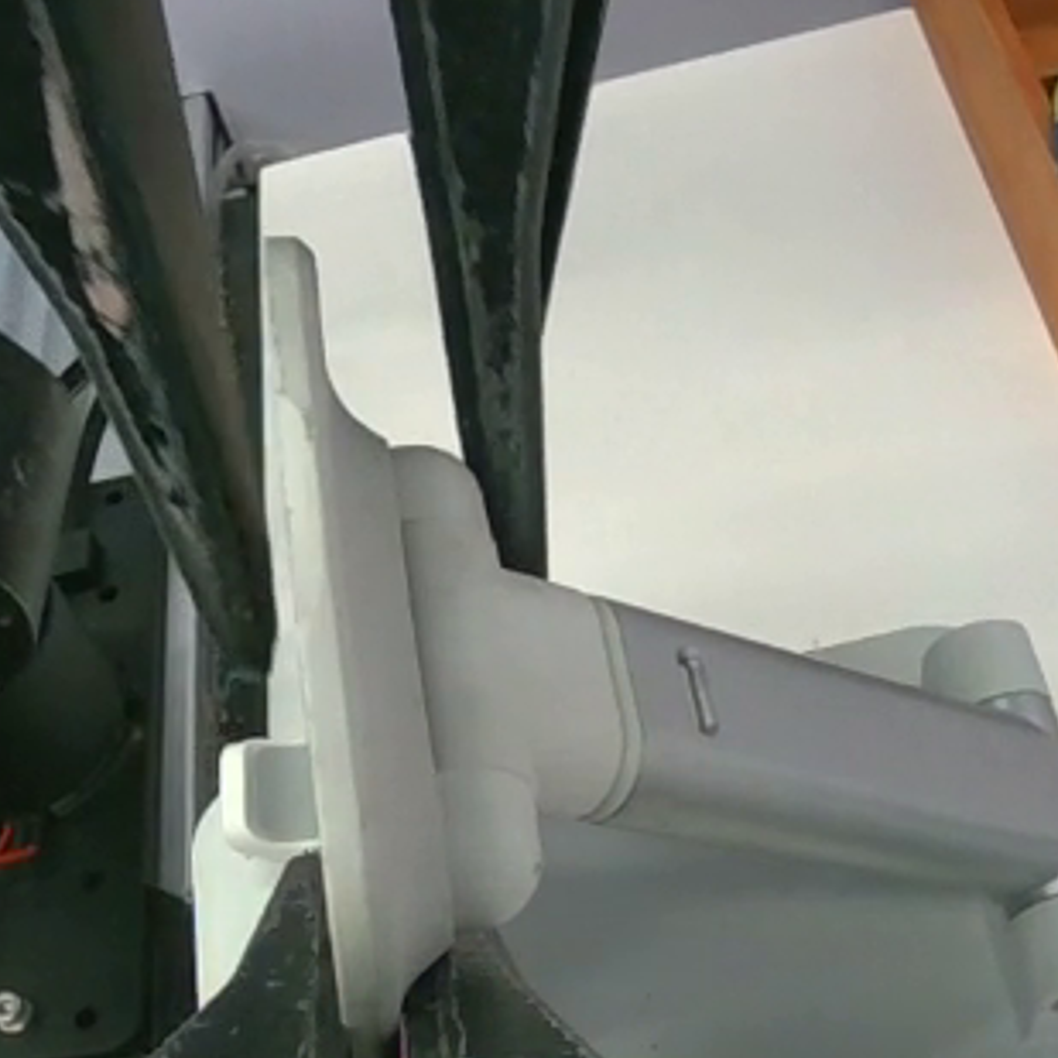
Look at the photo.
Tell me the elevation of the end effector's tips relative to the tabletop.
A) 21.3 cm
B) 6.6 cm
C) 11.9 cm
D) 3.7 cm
A) 21.3 cm
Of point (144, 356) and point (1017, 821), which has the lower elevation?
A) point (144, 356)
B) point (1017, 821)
B) point (1017, 821)
